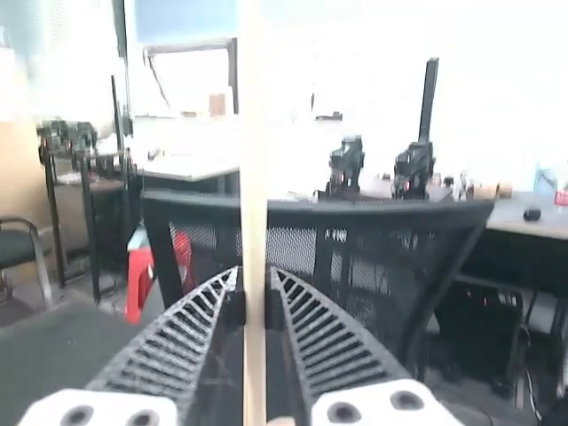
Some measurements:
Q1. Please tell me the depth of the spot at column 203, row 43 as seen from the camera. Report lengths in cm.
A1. 277 centimetres

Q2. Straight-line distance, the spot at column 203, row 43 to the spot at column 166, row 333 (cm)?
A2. 295 centimetres

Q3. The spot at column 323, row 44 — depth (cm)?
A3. 234 centimetres

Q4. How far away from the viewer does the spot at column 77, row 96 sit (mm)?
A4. 2728 millimetres

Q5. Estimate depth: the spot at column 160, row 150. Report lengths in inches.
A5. 98 inches

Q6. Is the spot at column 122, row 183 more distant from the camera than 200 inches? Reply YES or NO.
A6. NO

